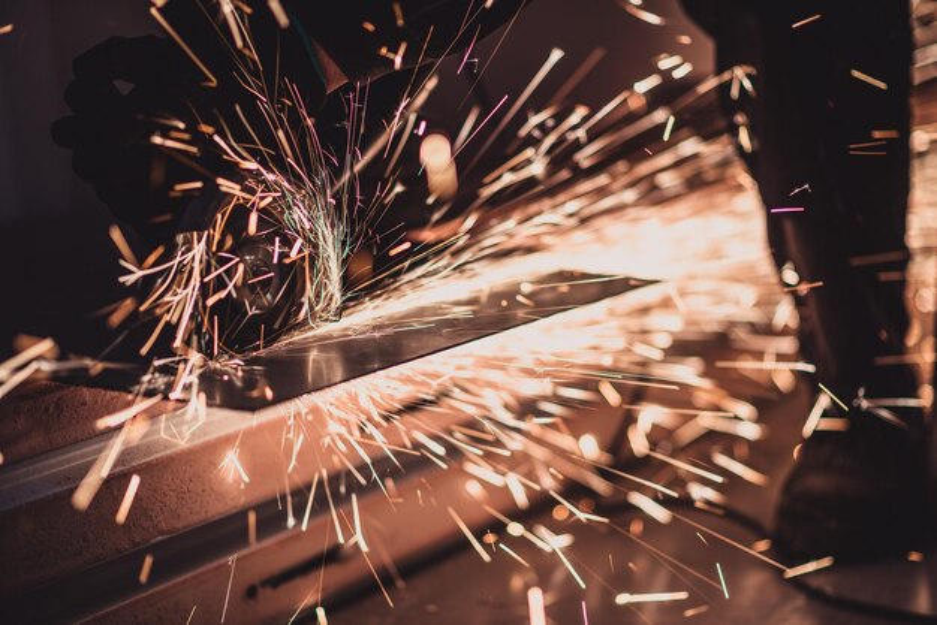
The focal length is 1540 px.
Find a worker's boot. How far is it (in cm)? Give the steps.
Pixel: (856, 488)
Edge pixels: (797, 556), (919, 408)
Apparent size = √((919 − 797)² + (556 − 408)²) = 192 px
Physical size ≈ 22.0 cm
Distance = focal length × physical size / apparent size = 1540 × 22.0 / 192 = 176.5 cm
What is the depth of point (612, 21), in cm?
243.2
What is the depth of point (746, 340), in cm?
229.8
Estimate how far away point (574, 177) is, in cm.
243.8
